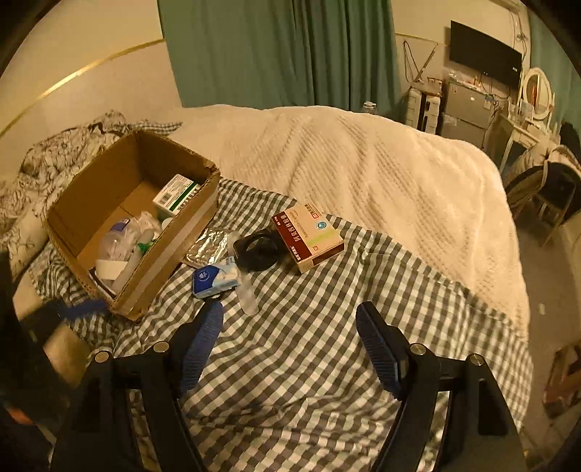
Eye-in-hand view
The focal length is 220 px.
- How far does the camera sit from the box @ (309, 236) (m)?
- Approximately 0.320 m
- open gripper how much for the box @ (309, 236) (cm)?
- Approximately 7.2 cm
